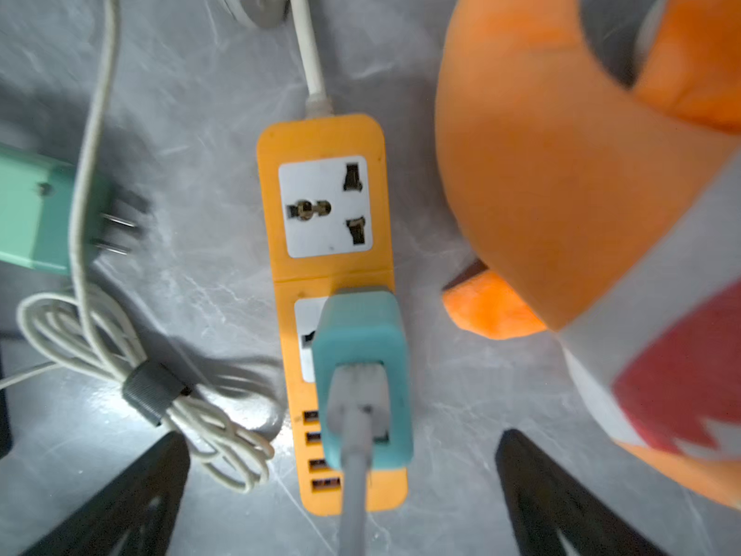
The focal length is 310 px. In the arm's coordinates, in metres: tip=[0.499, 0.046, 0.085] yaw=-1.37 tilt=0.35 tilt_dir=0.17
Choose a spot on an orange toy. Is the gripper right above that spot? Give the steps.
Orange toy: pixel (574, 191)
Going straight down, the gripper lands at: (335, 447)
Gap right in the picture ≈ 0.073 m
Gap up in the picture ≈ 0.073 m
Picture right, in the arm's axes = (cos(yaw), sin(yaw)) = (cos(-1.37), sin(-1.37)) = (0.199, -0.980)
Picture up, in the arm's axes = (-sin(yaw), cos(yaw)) = (0.980, 0.199)
Move = gap right * picture right + gap up * picture up = 0.073 * (0.199, -0.980) + 0.073 * (0.980, 0.199) = (0.086, -0.057) m
Goal = tip + move = (0.499, 0.046) + (0.086, -0.057) = (0.585, -0.011) m
Distance to move = sqrt(0.086^2 + (-0.057)^2) = 0.103 m
Lined up (within 0.02 m)? 0.103 >= 0.02, so no
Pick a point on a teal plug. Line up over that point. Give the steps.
Teal plug: pixel (361, 331)
Going straight down, the gripper lands at: (335, 447)
Gap right in the picture ≈ 0.007 m
Gap up in the picture ≈ 0.035 m
Picture right, in the arm's axes = (cos(yaw), sin(yaw)) = (cos(-1.37), sin(-1.37)) = (0.199, -0.980)
Picture up, in the arm's axes = (-sin(yaw), cos(yaw)) = (0.980, 0.199)
Move = gap right * picture right + gap up * picture up = 0.007 * (0.199, -0.980) + 0.035 * (0.980, 0.199) = (0.036, 0.000) m
Goal = tip + move = (0.499, 0.046) + (0.036, 0.000) = (0.535, 0.046) m
Distance to move = sqrt(0.036^2 + 0.000^2) = 0.036 m
Lined up before moving (within 0.02 m)? 0.036 >= 0.02, so no
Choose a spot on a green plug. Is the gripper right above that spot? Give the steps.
Green plug: pixel (4, 210)
Going straight down, the gripper lands at: (335, 447)
Gap right in the picture ≈ -0.127 m
Gap up in the picture ≈ 0.068 m
Picture right, in the arm's axes = (cos(yaw), sin(yaw)) = (cos(-1.37), sin(-1.37)) = (0.199, -0.980)
Picture up, in the arm's axes = (-sin(yaw), cos(yaw)) = (0.980, 0.199)
Move = gap right * picture right + gap up * picture up = -0.127 * (0.199, -0.980) + 0.068 * (0.980, 0.199) = (0.041, 0.138) m
Goal = tip + move = (0.499, 0.046) + (0.041, 0.138) = (0.540, 0.184) m
Distance to move = sqrt(0.041^2 + 0.138^2) = 0.144 m
Lined up (within 0.02 m)? 0.144 >= 0.02, so no
